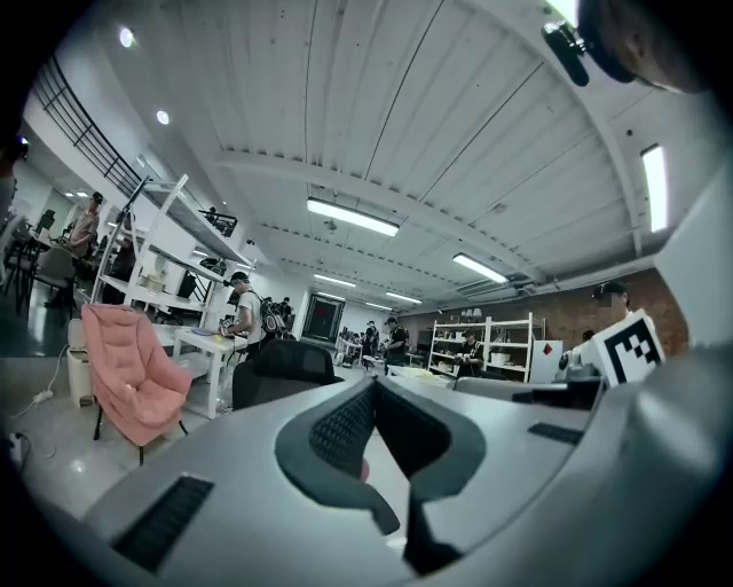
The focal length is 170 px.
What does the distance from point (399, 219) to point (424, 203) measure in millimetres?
507

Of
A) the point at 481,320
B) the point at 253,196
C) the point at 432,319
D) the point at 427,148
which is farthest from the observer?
the point at 432,319

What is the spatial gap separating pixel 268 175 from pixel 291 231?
1.489 meters

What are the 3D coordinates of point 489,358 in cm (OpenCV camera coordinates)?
(259.3, 143.4, 316.7)

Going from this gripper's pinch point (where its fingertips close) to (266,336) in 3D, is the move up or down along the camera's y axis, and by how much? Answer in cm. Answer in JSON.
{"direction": "down", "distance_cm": 41.9}

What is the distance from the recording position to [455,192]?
1737mm

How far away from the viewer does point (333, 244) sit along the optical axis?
12.019ft

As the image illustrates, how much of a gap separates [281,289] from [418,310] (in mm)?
4077

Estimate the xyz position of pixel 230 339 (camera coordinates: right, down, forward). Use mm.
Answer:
(-1618, 560, 1663)

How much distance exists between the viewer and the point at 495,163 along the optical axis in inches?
48.39

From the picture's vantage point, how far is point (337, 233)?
10.490ft

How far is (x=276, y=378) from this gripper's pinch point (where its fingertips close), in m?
0.799

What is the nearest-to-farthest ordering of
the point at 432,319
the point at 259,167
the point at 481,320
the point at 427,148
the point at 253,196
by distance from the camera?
the point at 427,148, the point at 259,167, the point at 253,196, the point at 481,320, the point at 432,319

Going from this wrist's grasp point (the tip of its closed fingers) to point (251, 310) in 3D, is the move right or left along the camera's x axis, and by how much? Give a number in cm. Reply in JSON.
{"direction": "left", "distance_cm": 118.8}

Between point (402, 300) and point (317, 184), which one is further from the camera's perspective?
point (402, 300)

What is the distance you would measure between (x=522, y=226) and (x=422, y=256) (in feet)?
6.136

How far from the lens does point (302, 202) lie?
8.159ft

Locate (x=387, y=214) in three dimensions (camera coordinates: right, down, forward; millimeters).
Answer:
(268, -1141, 2423)

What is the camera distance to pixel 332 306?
5163mm

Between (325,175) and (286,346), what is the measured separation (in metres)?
1.917

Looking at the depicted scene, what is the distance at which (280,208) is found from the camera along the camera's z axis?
2.692 m

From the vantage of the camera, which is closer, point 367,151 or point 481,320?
point 367,151

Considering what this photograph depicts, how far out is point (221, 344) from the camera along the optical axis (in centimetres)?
140.1

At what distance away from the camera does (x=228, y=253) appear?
7.123 feet

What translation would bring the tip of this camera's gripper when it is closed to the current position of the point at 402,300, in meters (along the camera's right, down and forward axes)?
(0.950, 0.205, 4.836)

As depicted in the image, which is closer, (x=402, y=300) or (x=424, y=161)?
(x=424, y=161)

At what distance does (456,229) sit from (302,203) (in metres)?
2.361
